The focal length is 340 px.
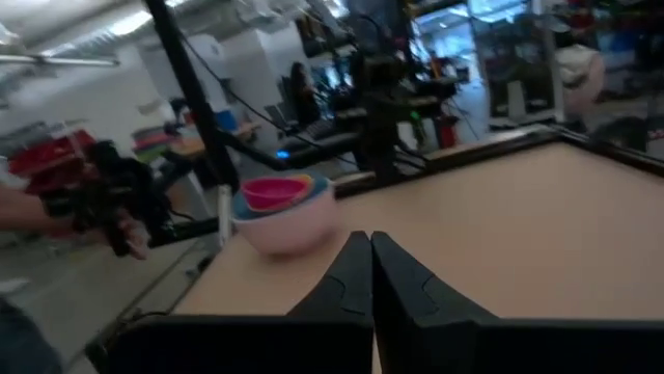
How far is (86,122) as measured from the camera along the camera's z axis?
3099 millimetres

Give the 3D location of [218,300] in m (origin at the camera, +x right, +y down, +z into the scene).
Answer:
(-0.169, 0.166, 0.496)

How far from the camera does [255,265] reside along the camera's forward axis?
57.1 centimetres

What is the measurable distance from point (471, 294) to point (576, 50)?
2.158 m

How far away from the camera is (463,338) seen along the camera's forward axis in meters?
0.043

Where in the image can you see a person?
[52, 208]

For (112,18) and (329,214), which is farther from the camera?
(112,18)

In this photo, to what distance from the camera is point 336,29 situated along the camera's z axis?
11.958 ft

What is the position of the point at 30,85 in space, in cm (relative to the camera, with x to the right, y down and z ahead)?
(-272.4, -92.6, 300.7)

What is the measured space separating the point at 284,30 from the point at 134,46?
4.869 feet

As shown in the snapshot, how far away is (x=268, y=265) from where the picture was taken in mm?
556

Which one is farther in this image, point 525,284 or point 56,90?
point 56,90

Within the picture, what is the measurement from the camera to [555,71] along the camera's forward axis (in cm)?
182.4

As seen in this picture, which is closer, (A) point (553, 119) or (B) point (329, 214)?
(B) point (329, 214)

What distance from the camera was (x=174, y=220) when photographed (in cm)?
86.9

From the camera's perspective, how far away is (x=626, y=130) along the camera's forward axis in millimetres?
579

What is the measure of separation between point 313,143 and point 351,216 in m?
0.488

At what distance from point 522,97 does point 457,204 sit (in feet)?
5.576
